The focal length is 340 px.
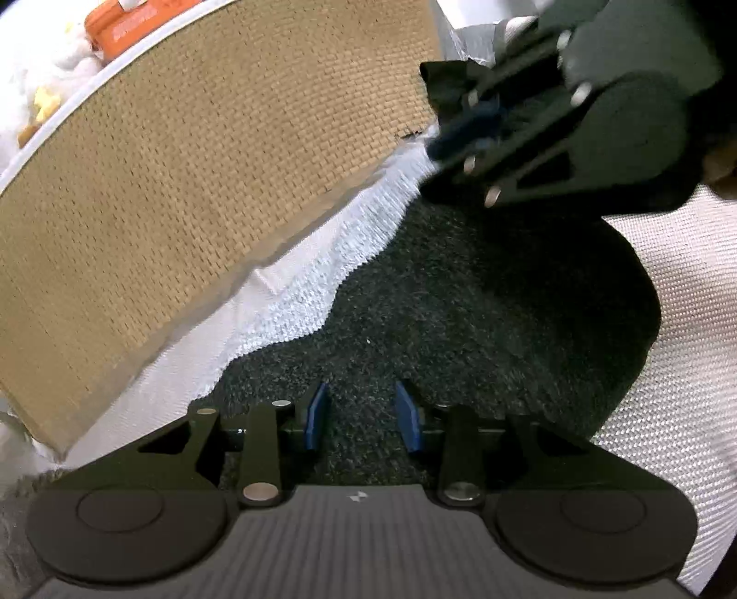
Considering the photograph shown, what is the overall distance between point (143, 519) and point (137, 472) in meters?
0.016

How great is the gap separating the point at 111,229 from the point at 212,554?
472mm

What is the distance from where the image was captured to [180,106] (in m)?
0.347

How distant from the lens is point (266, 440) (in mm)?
79

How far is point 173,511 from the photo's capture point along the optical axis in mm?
49

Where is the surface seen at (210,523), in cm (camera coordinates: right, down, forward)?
(-2.8, 3.9, 4.8)

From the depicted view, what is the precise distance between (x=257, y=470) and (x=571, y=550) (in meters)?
0.065

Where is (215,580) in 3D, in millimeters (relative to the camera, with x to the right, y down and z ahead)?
(-22, 41, 35)

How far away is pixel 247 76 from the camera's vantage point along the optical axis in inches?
14.29

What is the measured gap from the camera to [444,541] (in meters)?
0.046

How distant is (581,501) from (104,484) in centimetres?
9.9

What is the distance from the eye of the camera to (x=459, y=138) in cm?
15.7

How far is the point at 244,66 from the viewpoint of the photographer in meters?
0.357

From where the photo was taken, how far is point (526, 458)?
66 millimetres
